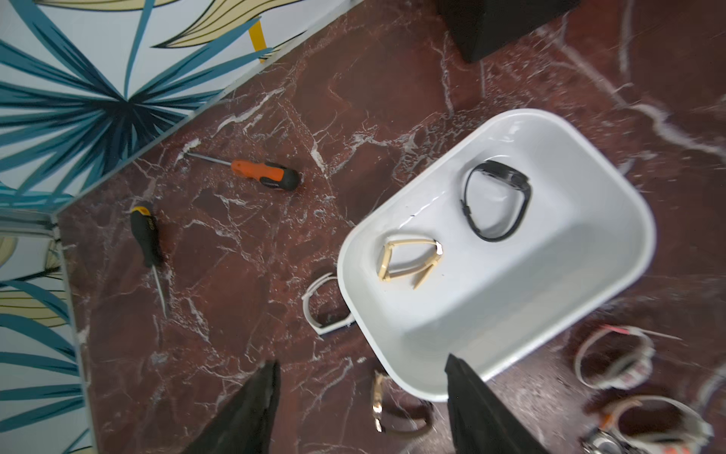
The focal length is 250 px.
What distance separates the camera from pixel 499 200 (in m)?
0.277

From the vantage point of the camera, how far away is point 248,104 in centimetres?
37.5

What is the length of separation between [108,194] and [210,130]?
0.694 ft

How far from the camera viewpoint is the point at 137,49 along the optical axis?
1.038ft

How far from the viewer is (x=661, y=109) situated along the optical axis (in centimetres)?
25.8

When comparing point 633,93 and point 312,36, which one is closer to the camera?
point 633,93

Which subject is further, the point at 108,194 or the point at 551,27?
the point at 108,194

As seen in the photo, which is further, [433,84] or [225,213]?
[225,213]

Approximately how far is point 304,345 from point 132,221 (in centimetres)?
30.6

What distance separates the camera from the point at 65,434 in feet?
1.308

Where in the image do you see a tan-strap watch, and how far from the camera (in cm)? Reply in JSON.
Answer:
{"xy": [387, 260], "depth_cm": 27.8}

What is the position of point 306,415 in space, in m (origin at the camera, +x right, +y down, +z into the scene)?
(-0.067, 0.212, 0.304)

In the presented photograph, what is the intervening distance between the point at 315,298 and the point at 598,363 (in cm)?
30.0

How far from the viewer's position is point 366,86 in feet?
1.096

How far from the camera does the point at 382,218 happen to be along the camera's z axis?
10.12 inches

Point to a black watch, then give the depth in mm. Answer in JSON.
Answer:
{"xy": [506, 174], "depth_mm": 242}

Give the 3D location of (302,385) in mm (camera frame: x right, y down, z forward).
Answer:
(-73, 182, 309)

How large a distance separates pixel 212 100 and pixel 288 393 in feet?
1.342

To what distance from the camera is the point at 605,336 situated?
0.812ft
